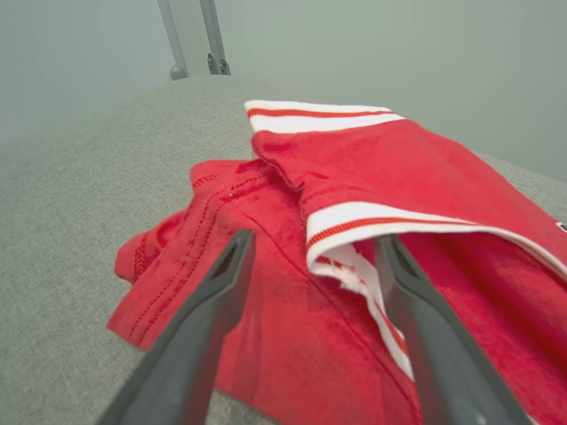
### Farther one, the point at <288, 24> or the point at <187, 158>?
point at <288, 24>

### When you look at this picture and think about how far things are from the camera, which would you say is nearer, the point at <261, 420> or the point at <102, 45>?
point at <261, 420>

### what is distance of the point at <169, 297> to the camera
[cm] Leave out the unit.
14.0

### distance from camera to the point at <205, 77>? [cm] Leave out the unit.
47.8

### Estimate the distance from the camera to the point at <457, 130>. [cm] Leave out the unit.
53.8

### Straight-line distance, the point at <102, 45> to the point at <261, 420>? [cm] Leave out the unit.
87.8

